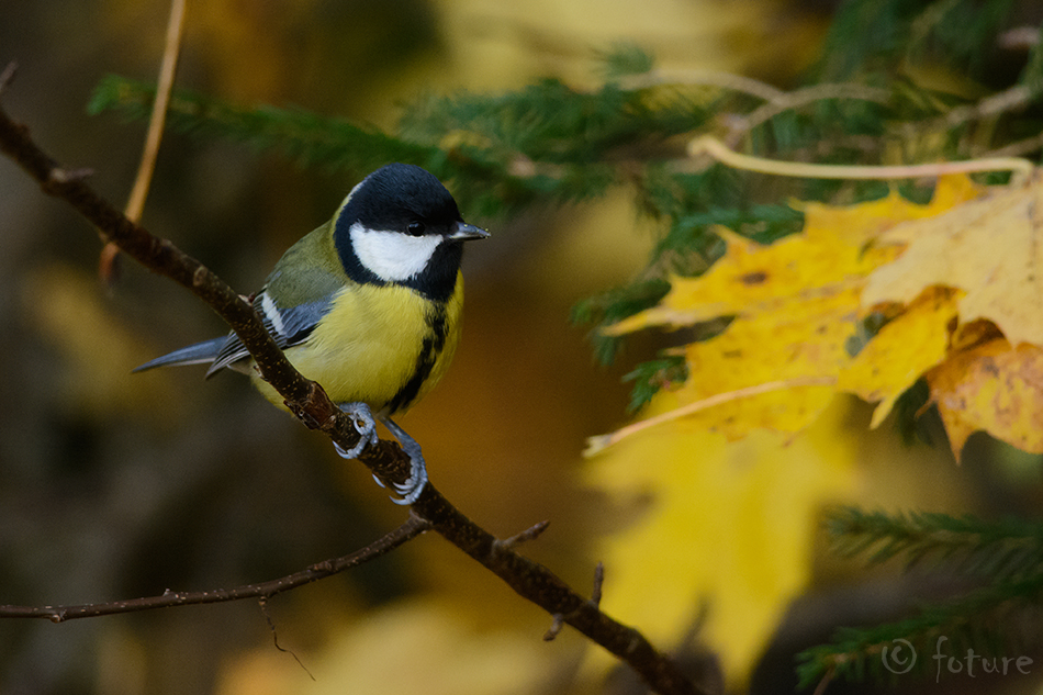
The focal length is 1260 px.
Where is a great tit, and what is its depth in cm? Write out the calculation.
Location: (365, 305)
Endpoints: (282, 407), (437, 180)
Size in pixels = sqrt((437 - 282)^2 + (407 - 180)^2) = 275 px
Actual size: about 7.2 cm
Depth = focal length * actual size / size in pixels = 1260 * 7.2 / 275 = 33.0 cm
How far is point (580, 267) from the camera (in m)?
0.47
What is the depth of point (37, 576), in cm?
45.6
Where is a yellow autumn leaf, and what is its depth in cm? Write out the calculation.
Location: (798, 321)
Endpoints: (591, 439), (979, 192)
Size in pixels = sqrt((979 - 591)^2 + (439 - 192)^2) = 460 px
Actual size: about 10.3 cm
Depth = focal length * actual size / size in pixels = 1260 * 10.3 / 460 = 28.2 cm
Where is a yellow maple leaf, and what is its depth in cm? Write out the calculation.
Location: (719, 529)
Endpoints: (601, 661), (838, 400)
Size in pixels = sqrt((838 - 601)^2 + (661 - 400)^2) = 353 px
Actual size: about 10.0 cm
Depth = focal length * actual size / size in pixels = 1260 * 10.0 / 353 = 35.7 cm
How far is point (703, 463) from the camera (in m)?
0.36
